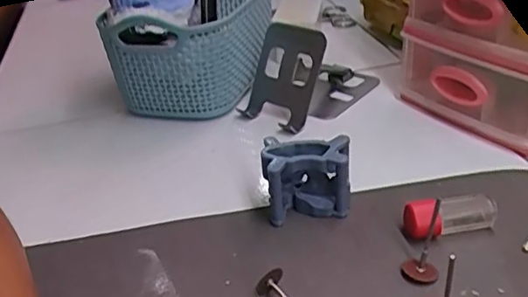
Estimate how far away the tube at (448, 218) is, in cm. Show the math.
Edge pixels: (402, 222), (497, 211)
True size ≈ 5.5 cm
Apparent size = √((497 - 402)² + (222 - 211)²) = 96 px
Focal length ≈ 560 px
Distance = focal length · true size / apparent size = 560 · 5.5 / 96 = 32.1 cm
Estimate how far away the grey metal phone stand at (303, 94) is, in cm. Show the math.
Edge pixels: (264, 39), (379, 83)
True size ≈ 10.3 cm
Apparent size = √((379 - 264)² + (83 - 39)²) = 123 px
Distance = focal length · true size / apparent size = 560 · 10.3 / 123 = 46.9 cm
